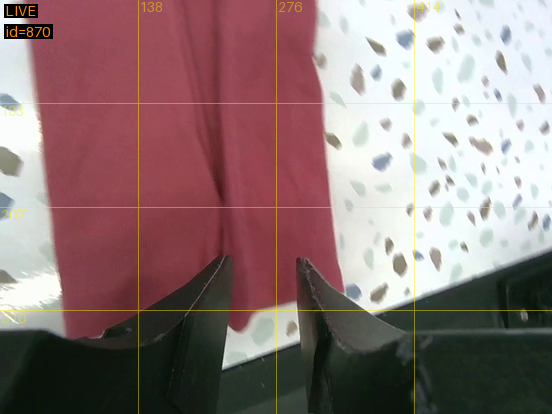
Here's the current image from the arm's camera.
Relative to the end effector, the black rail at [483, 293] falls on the right.
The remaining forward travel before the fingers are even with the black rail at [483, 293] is 73 mm.
